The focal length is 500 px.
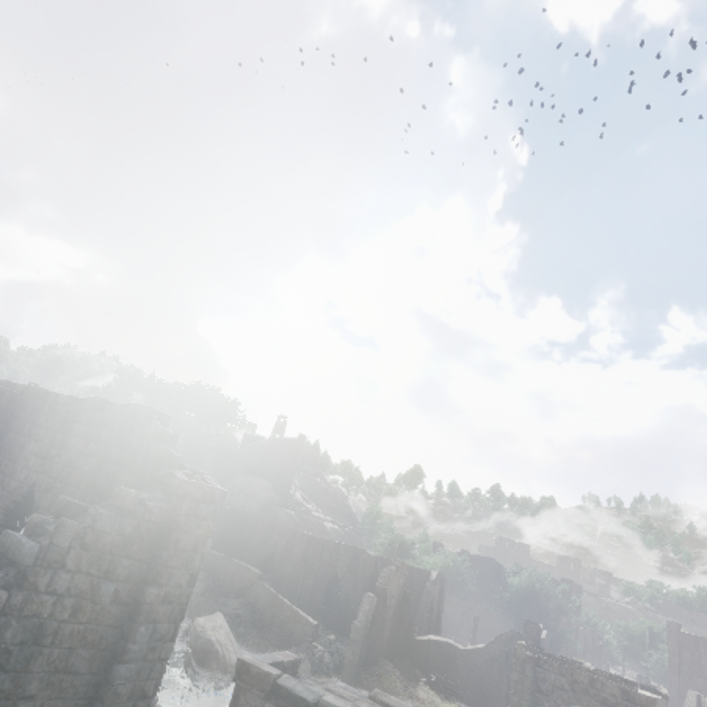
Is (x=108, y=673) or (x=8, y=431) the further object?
(x=8, y=431)

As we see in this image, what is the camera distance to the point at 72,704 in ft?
30.7

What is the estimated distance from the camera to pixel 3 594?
8.12 meters

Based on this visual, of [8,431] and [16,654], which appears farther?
[8,431]

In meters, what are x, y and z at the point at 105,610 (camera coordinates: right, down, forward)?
(-5.00, 5.13, 9.83)

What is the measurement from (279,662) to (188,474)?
5.27 meters

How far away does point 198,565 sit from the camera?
11.5 m

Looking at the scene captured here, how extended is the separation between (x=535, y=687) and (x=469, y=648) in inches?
491

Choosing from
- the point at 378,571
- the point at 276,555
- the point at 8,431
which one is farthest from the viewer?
the point at 276,555

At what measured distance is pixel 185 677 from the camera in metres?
28.8

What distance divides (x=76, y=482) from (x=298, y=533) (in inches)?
1673

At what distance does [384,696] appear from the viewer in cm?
912

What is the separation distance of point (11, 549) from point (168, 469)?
3.96 m

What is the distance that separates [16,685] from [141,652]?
7.82 ft

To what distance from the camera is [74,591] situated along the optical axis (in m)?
9.25

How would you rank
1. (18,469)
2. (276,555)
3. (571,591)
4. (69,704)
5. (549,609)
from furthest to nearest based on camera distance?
(571,591)
(549,609)
(276,555)
(18,469)
(69,704)

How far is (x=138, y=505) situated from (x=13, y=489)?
6998 mm

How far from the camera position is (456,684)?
41.0m

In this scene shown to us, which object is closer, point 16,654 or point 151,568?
point 16,654

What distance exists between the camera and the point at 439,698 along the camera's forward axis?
38.9 m

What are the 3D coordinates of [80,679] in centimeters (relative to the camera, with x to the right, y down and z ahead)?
(-528, 625, 947)

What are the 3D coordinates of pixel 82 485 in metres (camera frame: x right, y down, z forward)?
(-7.42, 3.60, 13.06)

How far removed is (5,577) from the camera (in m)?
8.25
